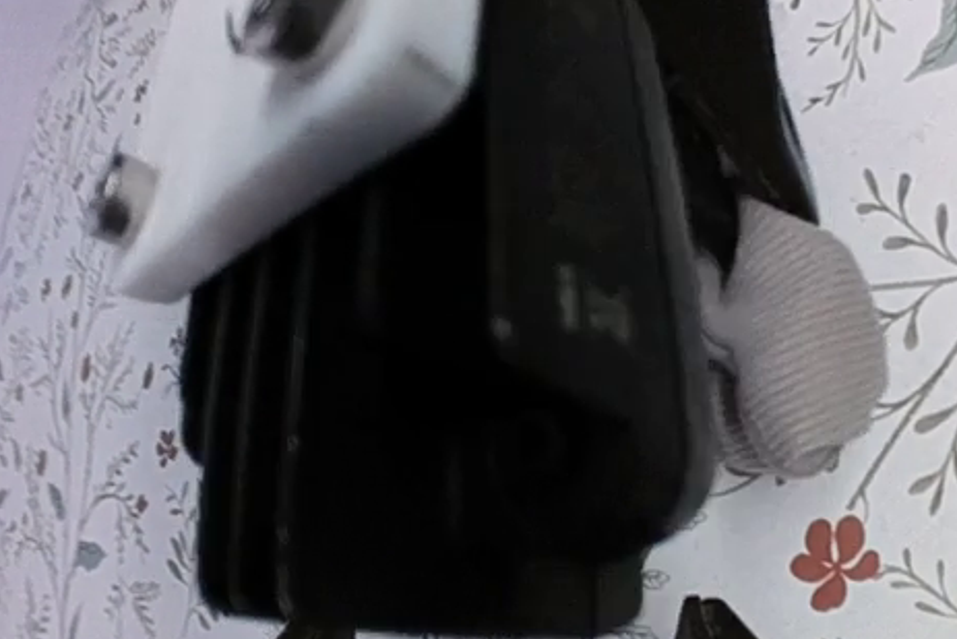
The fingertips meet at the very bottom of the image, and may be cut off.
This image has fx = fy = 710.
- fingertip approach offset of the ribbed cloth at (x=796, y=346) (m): 0.036
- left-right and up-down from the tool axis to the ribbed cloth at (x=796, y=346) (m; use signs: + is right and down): [0.048, -0.027]
